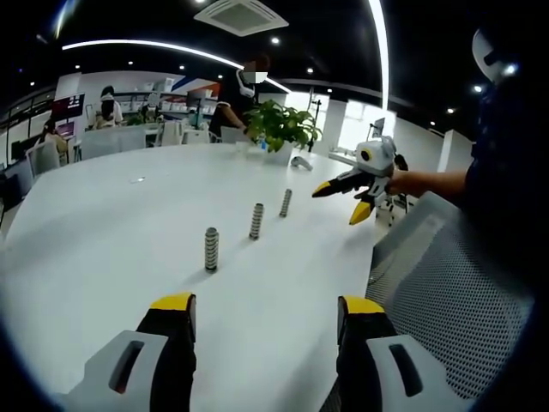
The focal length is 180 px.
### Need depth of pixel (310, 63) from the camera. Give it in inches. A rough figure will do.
127 in.

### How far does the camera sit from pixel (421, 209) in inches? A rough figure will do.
10 in.

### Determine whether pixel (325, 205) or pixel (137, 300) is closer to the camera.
Pixel (137, 300).

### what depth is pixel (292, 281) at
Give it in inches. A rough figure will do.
9 in.

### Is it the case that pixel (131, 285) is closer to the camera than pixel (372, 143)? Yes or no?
Yes.

